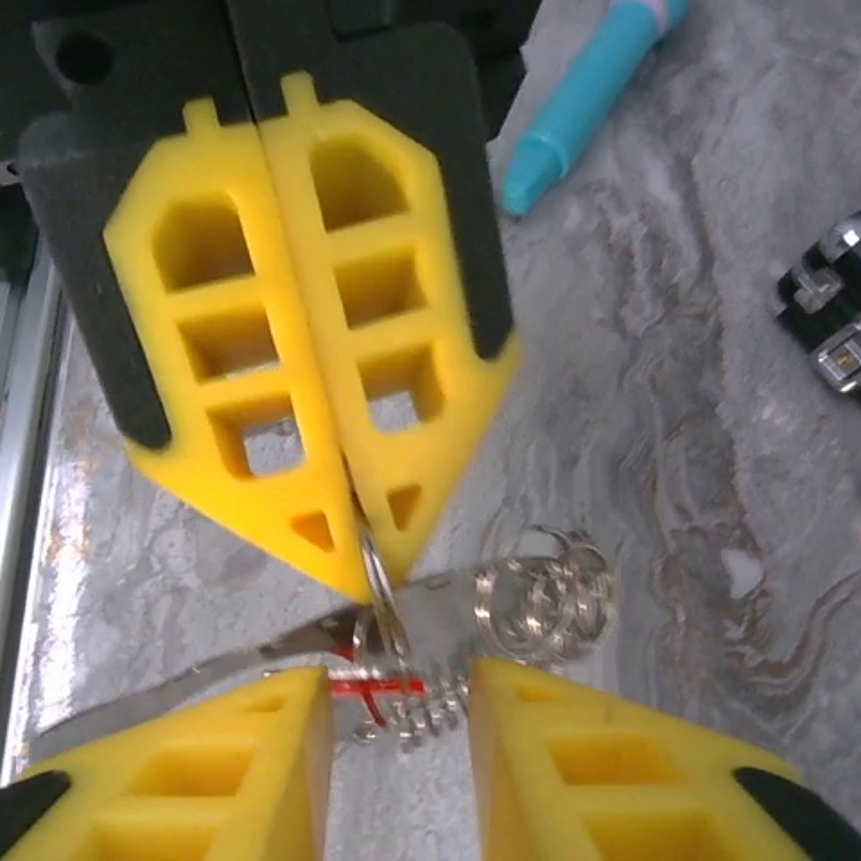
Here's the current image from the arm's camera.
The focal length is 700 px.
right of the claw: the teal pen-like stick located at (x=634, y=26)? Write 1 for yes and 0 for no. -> 1
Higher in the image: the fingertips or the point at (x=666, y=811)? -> the fingertips
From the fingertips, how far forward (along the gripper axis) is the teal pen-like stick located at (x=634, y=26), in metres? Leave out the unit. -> 0.398
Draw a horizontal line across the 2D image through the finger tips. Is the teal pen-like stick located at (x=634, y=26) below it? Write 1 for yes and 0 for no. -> 0
